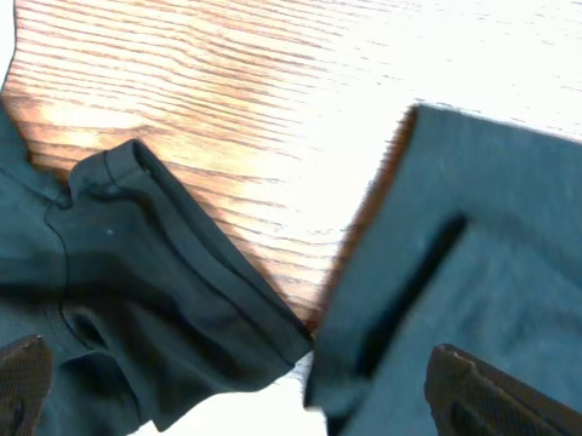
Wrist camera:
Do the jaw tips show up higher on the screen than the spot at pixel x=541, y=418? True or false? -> True.
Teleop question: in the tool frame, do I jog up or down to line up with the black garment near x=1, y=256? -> Down.
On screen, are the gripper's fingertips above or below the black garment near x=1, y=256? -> Below.
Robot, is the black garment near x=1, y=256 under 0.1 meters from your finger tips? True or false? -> False.
